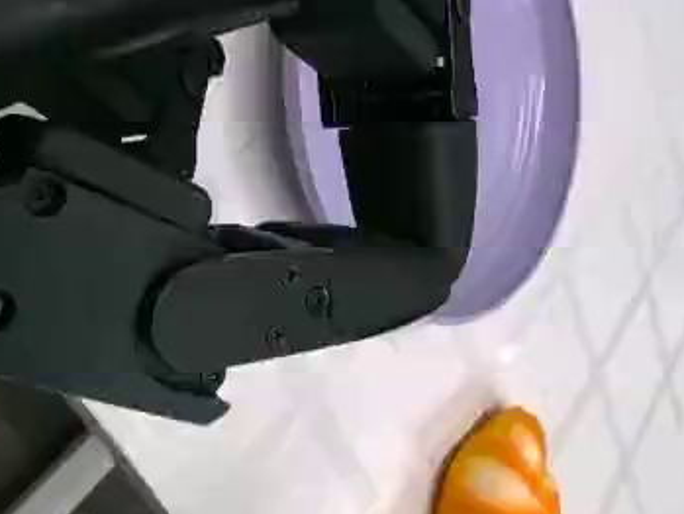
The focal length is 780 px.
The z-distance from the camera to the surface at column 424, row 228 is 119 millimeters.
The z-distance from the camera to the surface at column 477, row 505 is 362 millimeters.
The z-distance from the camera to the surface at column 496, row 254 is 368 millimeters.
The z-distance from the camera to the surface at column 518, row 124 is 373 millimeters.
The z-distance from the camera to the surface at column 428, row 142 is 116 millimeters.
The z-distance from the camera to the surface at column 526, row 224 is 372 millimeters.
